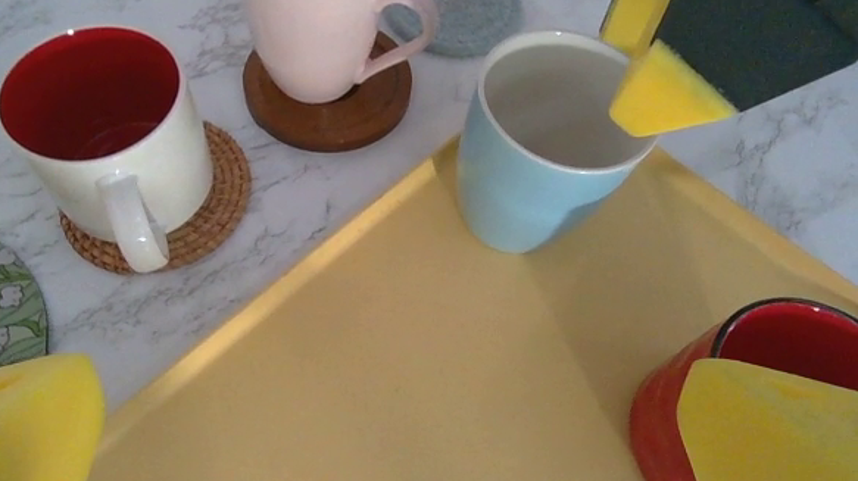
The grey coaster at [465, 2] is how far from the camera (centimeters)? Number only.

42.8

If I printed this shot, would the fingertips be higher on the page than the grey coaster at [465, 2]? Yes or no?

no

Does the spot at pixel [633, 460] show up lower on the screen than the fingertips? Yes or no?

yes

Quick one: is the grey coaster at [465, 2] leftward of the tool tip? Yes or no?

no

